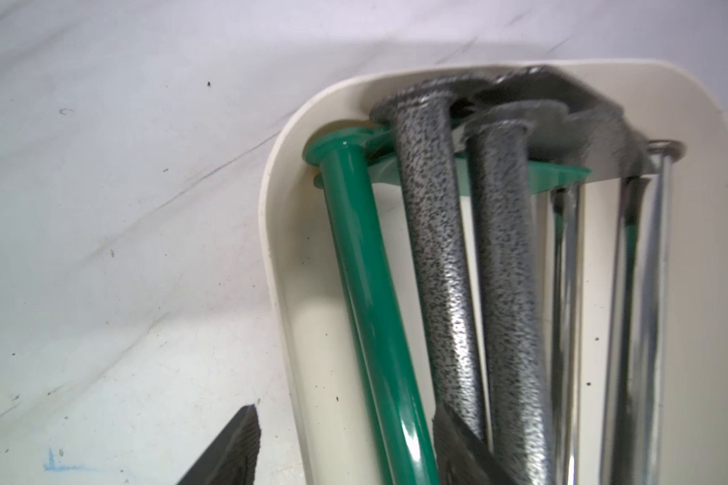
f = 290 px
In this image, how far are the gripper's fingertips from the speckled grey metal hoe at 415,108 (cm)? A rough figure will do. Estimated at 10 cm.
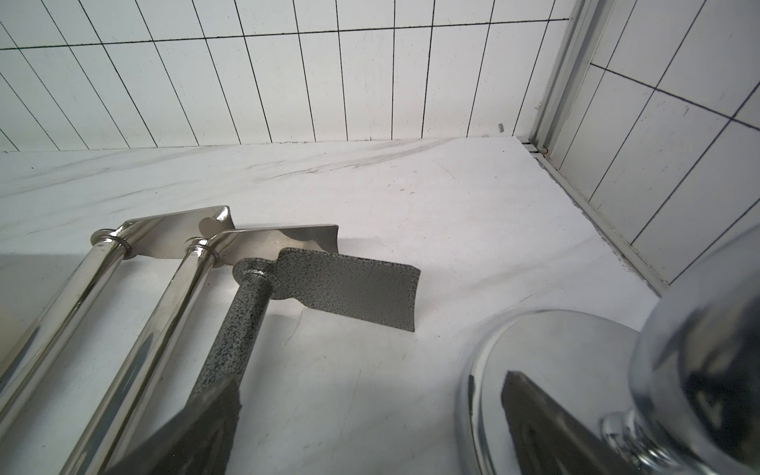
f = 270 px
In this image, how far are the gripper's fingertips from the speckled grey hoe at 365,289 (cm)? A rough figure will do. Estimated at 8 cm.
